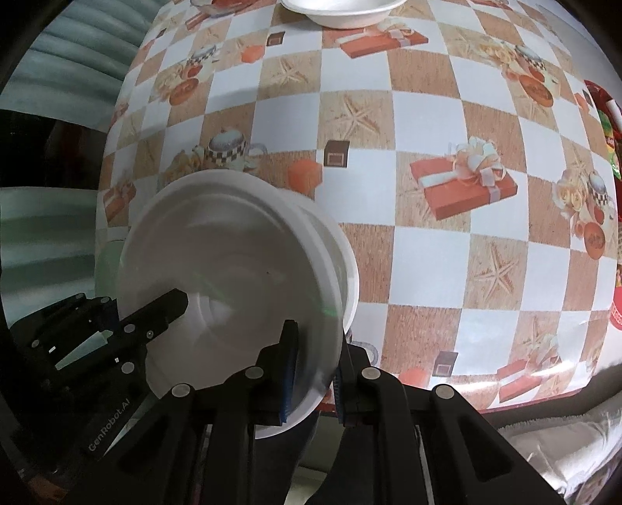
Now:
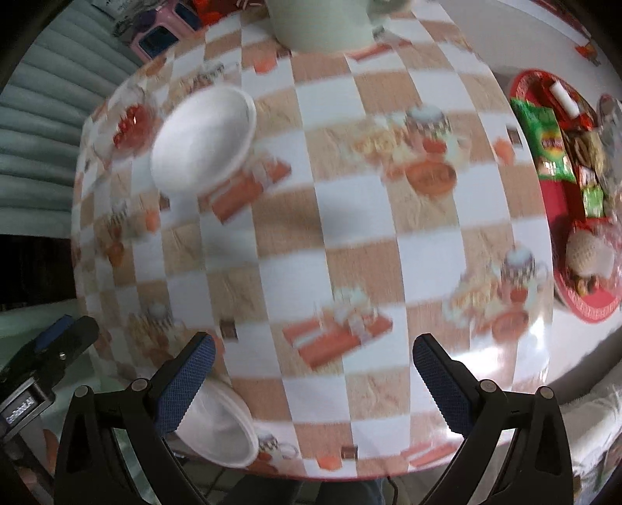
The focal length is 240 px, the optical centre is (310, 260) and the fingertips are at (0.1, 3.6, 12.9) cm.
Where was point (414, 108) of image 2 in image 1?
[520, 46]
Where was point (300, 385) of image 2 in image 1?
[416, 240]
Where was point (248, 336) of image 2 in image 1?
[364, 164]
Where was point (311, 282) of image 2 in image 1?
[447, 123]
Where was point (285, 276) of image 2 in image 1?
[420, 110]
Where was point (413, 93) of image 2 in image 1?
[518, 37]
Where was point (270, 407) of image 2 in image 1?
[364, 276]
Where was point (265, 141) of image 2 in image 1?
[401, 19]
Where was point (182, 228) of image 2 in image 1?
[295, 57]
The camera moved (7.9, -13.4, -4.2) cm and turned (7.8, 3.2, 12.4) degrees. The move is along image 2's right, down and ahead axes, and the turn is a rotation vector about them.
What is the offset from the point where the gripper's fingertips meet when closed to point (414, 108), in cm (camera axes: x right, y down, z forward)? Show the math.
In image 1: (520, 46)
Lens distortion: too large to triangulate
Depth ≈ 19.1 cm
Right of the camera ≈ 10.5 cm
Down from the camera ≈ -15.4 cm
From the fingertips = (right, down, depth) - fingertips = (10.5, -15.4, 19.1) - (0.1, 3.6, 12.9) = (10.4, -19.0, 6.2) cm
Between the fingers? no
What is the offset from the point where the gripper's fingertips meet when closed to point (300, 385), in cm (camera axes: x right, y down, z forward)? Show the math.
In image 1: (416, 240)
Lens distortion: too large to triangulate
Depth ≈ 21.8 cm
Right of the camera ≈ -1.0 cm
Down from the camera ≈ 12.7 cm
From the fingertips = (right, down, depth) - fingertips = (-1.0, 12.7, 21.8) - (0.1, 3.6, 12.9) = (-1.1, 9.1, 8.9) cm
Between the fingers? no
